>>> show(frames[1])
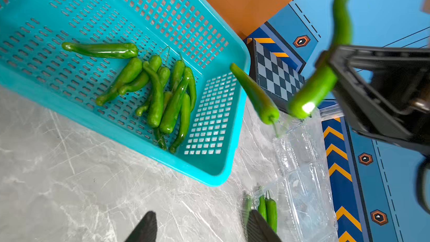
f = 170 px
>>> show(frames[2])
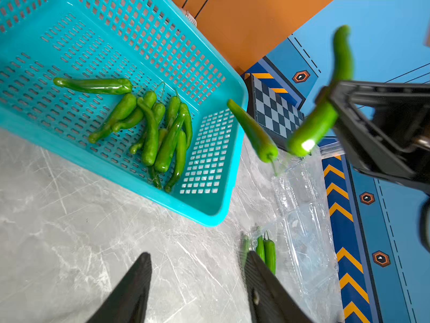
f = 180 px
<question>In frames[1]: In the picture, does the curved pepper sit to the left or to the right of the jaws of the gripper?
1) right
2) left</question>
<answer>2)</answer>
